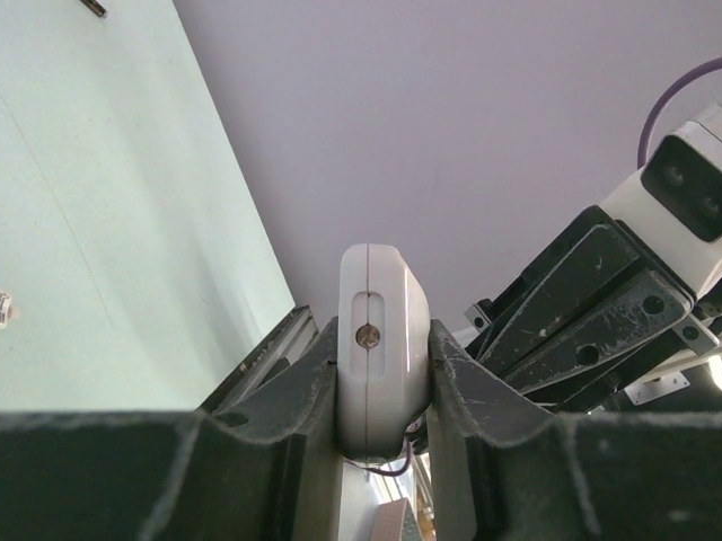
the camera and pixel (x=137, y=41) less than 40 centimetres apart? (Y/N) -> N.
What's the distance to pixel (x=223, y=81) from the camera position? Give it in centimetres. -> 79.7 centimetres.
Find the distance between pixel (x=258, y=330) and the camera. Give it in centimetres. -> 63.1 centimetres.
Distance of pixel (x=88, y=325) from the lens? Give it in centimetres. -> 35.0 centimetres.
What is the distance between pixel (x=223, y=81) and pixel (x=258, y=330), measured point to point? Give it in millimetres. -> 426 millimetres.
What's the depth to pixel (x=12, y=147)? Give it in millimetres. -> 340 millimetres.
